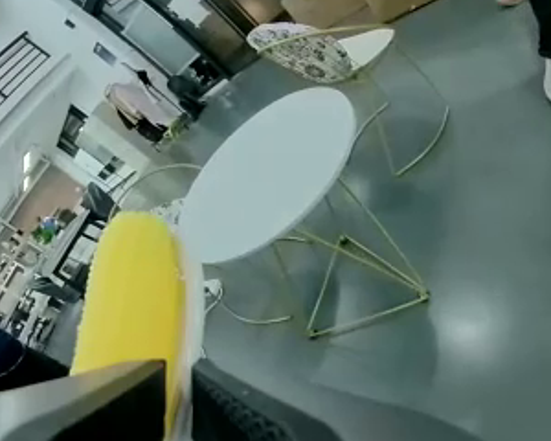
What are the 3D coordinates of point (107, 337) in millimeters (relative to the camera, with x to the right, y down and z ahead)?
(-68, 50, 95)

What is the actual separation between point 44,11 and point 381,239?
5890 millimetres

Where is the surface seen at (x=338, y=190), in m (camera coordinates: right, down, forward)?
(0.303, -0.143, 1.374)

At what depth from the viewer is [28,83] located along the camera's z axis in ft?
10.926

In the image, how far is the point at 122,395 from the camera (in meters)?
0.067

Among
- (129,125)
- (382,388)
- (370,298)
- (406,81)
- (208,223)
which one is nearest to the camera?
(208,223)

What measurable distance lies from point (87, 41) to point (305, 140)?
5.232m

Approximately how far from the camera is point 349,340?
0.922 metres

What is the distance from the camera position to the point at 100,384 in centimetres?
6.5

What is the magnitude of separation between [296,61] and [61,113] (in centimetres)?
595.6

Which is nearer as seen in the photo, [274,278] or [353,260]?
[353,260]

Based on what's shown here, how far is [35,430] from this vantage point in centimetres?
3.8

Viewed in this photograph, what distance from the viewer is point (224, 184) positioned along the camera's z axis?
68.1 centimetres

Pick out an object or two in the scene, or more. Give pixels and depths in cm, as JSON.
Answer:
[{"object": "cob", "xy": [120, 298], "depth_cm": 10.3}]

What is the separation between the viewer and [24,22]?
3.170 meters

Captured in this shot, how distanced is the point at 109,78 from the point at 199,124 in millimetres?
2126

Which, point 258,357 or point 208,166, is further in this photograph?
point 258,357

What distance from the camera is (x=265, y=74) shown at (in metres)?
3.304
